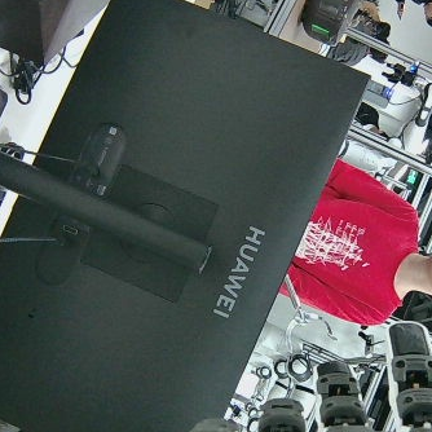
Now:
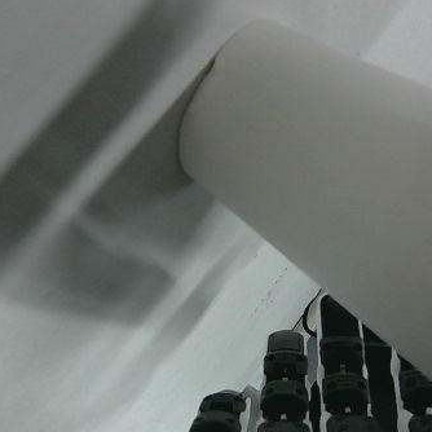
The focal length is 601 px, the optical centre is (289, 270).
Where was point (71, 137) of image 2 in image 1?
out of view
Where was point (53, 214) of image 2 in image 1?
out of view
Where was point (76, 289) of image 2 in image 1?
out of view
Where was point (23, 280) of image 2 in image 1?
out of view
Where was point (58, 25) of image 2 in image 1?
out of view
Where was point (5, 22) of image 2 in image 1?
out of view
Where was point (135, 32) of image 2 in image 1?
out of view
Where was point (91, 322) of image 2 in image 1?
out of view
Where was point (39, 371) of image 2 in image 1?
out of view
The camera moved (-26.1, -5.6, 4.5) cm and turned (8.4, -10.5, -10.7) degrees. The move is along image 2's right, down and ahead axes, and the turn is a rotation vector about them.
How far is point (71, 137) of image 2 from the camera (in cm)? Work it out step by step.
Same point in image 1: out of view, so can't triangulate
Estimated depth ≈ 13.0 cm
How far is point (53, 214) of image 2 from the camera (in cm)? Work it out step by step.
Same point in image 1: out of view, so can't triangulate
Estimated depth ≈ 14.1 cm
